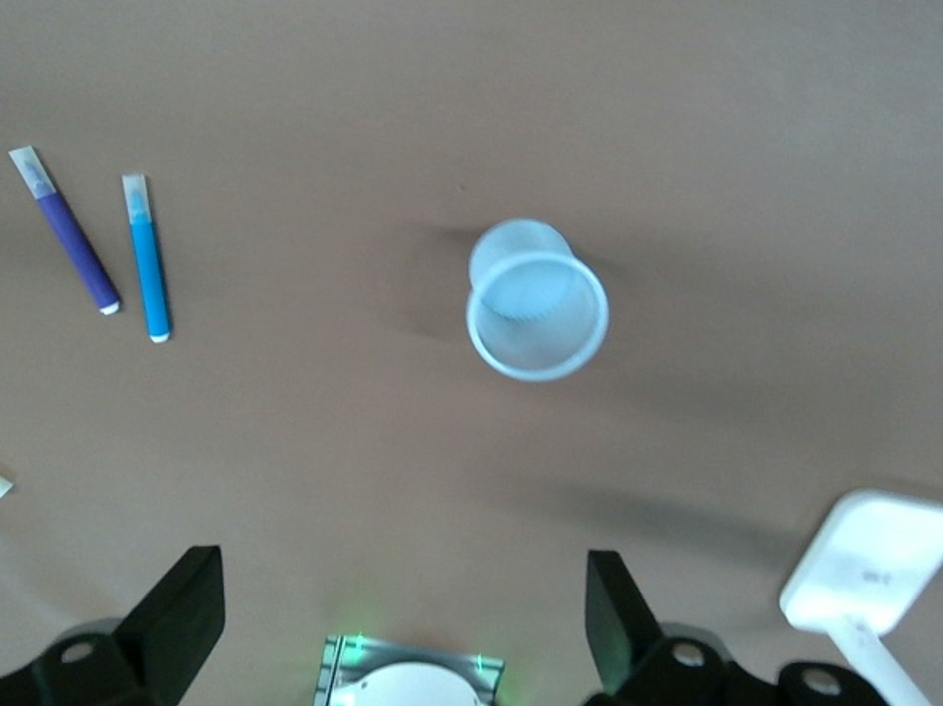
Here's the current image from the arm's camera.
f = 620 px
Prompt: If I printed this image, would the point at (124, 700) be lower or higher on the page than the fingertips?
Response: Lower

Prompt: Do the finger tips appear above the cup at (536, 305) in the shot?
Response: No

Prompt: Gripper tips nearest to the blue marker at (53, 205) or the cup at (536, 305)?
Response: The cup

